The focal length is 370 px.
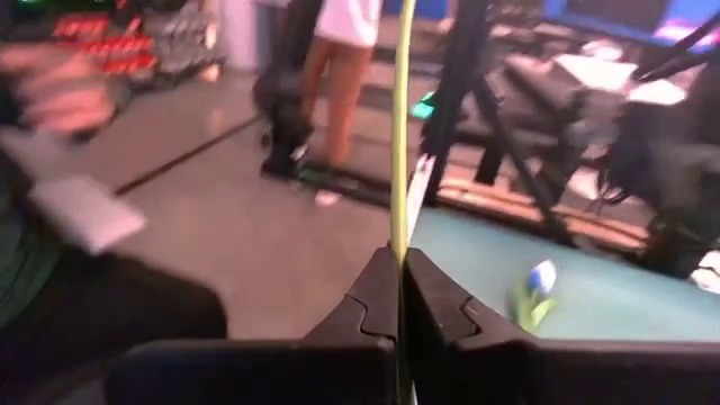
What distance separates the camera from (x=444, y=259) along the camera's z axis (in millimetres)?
483

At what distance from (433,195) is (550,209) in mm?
164

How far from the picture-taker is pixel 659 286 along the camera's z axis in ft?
1.60

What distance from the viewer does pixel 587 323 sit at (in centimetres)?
42.4

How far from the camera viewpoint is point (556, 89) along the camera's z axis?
33.64 inches

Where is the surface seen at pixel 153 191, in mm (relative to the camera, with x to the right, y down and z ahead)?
(-1094, -67, 1858)

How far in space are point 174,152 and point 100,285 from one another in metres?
1.75

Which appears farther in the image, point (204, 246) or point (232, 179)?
point (232, 179)

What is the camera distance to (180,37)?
2.88 metres

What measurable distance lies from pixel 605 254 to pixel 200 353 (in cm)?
61.1

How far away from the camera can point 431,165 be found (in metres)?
0.51

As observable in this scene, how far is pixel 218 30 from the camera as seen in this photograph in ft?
10.35

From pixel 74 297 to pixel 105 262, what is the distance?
0.260 ft

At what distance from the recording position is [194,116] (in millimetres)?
2603

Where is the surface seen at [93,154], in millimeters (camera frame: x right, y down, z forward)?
(-1539, -283, 2033)

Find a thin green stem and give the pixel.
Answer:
[401, 124]

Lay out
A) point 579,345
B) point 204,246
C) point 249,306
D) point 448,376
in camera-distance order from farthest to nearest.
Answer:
point 204,246, point 249,306, point 448,376, point 579,345

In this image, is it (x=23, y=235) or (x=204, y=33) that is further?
(x=204, y=33)
